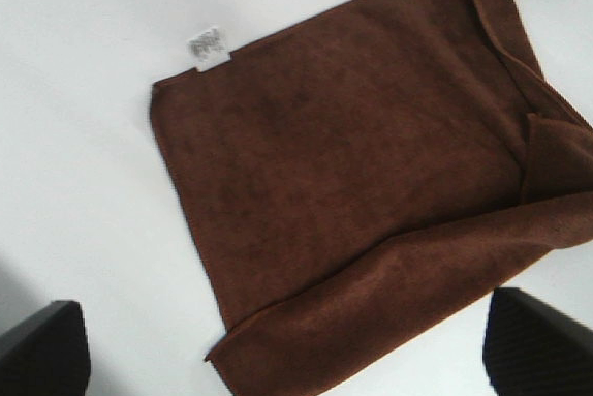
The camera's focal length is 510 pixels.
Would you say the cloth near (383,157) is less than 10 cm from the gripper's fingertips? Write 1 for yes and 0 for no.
0
